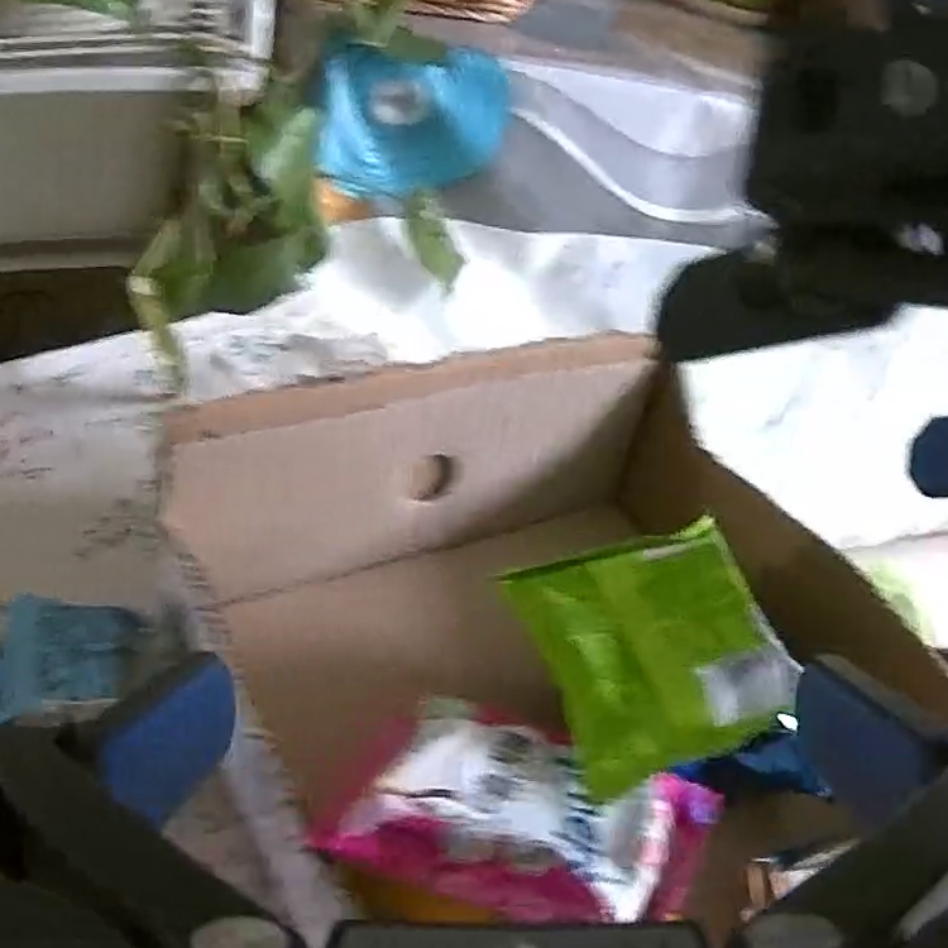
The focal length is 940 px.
[request] In standard pixel coordinates, does the green packet at [664, 656] have a larger x-coordinate than the pink packet at [480, 810]?
[reply] Yes
[request] If the pink packet at [480, 810] and the green packet at [664, 656] traded places in a tray, with the green packet at [664, 656] moving to where the pink packet at [480, 810] is, which way in the image would the green packet at [664, 656] move, left or right?
[reply] Left
[request] Which is safer from a crop that removes the bottom part of the photo, the green packet at [664, 656] or the pink packet at [480, 810]?
[reply] The green packet
[request] Cropping away the upper part of the picture bit by bit, which of the pink packet at [480, 810] or the green packet at [664, 656] is the last to remain?
[reply] The pink packet
